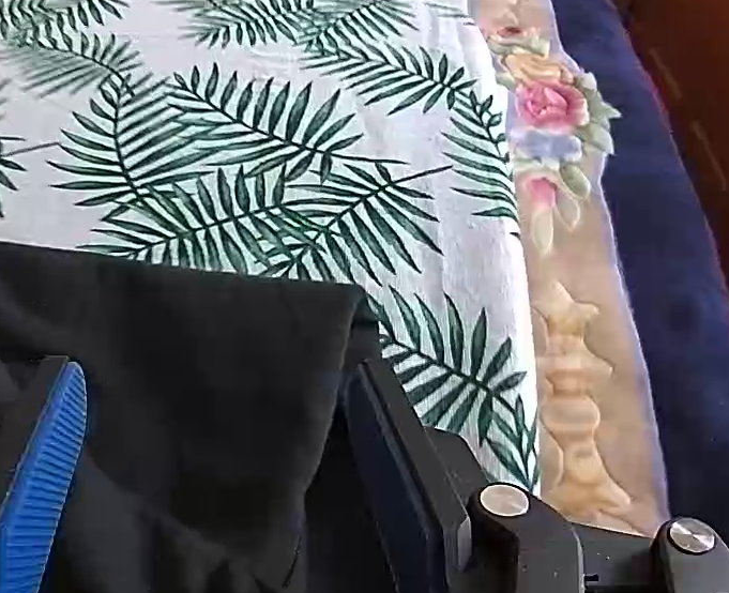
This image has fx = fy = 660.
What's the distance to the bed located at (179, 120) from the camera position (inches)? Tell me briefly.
Looks like 13.0 in.
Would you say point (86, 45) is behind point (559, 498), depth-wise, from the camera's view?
no
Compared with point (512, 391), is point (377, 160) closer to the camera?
no
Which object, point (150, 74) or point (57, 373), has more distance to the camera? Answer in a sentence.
Point (150, 74), it's more distant.
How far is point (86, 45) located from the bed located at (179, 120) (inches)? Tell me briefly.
4.4 in
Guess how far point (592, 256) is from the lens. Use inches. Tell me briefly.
Around 25.0 in.
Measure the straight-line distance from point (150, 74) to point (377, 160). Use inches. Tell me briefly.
Close to 5.8 in.
